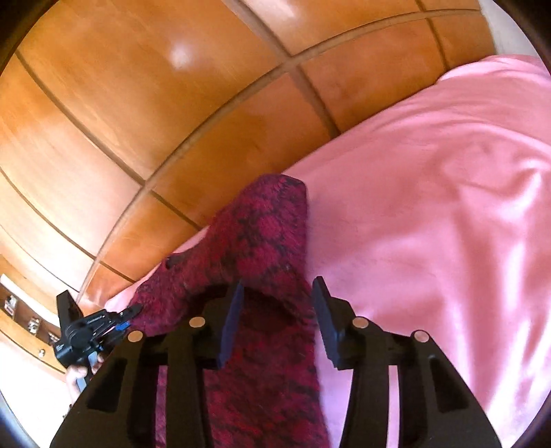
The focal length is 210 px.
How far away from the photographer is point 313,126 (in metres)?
0.36

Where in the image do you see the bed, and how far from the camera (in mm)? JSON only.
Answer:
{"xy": [430, 207], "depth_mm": 137}

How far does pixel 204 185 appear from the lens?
41.4 centimetres

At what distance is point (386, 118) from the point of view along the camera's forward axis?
0.25m

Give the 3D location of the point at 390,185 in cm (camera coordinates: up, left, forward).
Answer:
(4.3, -11.3, 17.9)

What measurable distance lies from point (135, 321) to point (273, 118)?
408mm

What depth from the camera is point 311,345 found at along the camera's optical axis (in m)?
0.13

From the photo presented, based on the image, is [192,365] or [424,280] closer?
[192,365]

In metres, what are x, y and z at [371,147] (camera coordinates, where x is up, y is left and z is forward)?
(0.102, -0.122, 0.228)

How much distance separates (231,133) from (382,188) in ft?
0.91

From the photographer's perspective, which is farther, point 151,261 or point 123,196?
point 151,261

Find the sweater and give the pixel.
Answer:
(262,241)

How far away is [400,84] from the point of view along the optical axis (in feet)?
0.96

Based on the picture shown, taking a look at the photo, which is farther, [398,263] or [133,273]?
[133,273]

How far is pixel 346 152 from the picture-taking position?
254 millimetres

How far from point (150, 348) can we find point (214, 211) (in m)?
0.41

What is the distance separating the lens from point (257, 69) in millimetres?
271

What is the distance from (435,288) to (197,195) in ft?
1.42

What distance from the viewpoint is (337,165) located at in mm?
248
